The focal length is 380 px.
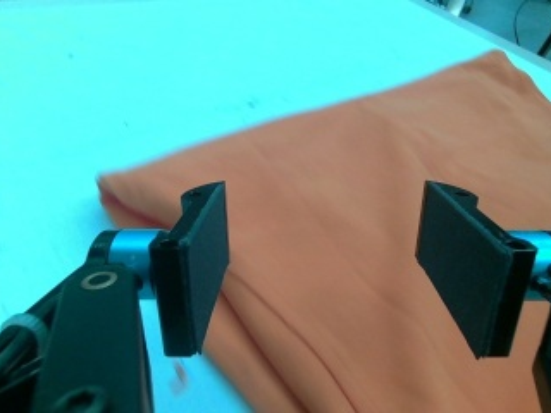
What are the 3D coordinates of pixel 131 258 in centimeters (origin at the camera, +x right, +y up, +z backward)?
(-3.0, -1.1, -8.0)

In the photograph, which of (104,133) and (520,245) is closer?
(520,245)

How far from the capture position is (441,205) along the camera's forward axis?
96 millimetres

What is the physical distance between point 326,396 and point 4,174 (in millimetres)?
204

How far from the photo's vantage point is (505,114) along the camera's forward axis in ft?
1.185

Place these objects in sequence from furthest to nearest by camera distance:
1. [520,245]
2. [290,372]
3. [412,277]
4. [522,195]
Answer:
[522,195]
[412,277]
[290,372]
[520,245]

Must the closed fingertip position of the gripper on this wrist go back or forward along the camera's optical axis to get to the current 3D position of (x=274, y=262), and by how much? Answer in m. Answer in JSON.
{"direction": "forward", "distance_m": 0.086}

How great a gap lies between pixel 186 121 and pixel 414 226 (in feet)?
0.565

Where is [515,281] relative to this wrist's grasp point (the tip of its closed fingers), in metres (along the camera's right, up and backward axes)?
(0.033, -0.007, 0.042)

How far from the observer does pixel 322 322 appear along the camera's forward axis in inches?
7.03

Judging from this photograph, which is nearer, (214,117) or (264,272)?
(264,272)

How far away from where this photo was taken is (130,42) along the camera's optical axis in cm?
33.5

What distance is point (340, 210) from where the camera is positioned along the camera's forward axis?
0.233 meters

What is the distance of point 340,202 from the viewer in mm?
239

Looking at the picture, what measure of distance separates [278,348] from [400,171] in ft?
0.531

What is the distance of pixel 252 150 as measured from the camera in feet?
0.827

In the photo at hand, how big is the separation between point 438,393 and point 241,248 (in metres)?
0.116

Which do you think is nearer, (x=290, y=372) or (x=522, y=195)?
(x=290, y=372)

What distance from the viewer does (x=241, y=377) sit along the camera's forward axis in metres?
0.156

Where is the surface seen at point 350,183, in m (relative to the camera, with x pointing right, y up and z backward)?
(0.051, 0.016, -0.252)

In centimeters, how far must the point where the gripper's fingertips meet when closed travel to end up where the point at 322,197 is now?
12.8

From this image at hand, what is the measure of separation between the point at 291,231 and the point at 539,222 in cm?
18.3

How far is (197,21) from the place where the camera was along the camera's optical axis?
38.9cm

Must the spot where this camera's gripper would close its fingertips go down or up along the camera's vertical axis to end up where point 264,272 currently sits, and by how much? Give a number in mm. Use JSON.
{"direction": "down", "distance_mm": 27}

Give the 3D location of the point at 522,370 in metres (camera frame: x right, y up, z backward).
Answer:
(0.122, -0.082, -0.179)

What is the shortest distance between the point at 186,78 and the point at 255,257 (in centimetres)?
18.4

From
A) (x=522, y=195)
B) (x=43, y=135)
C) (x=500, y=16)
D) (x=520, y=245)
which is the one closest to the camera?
(x=520, y=245)
